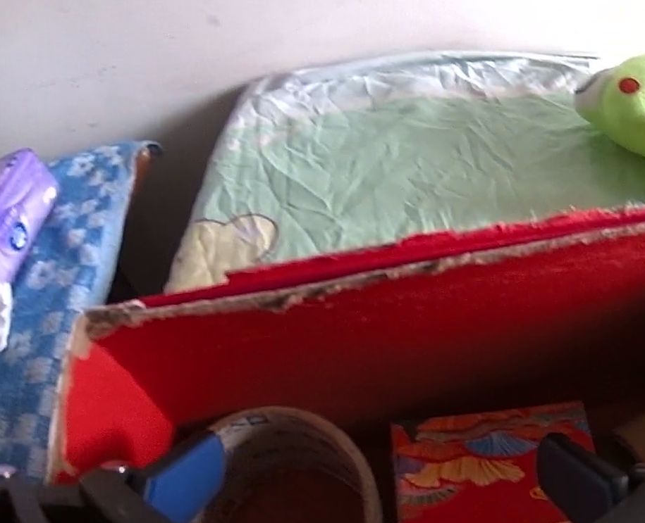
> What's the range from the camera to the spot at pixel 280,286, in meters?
0.152 m.
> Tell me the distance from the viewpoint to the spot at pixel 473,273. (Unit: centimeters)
15.2 cm.
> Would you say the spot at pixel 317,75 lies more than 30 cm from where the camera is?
Yes.
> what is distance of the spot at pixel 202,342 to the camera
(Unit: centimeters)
16.5 cm.
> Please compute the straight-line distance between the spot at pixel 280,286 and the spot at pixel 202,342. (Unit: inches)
1.4 in.
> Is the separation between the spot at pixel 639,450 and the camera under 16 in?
Yes.
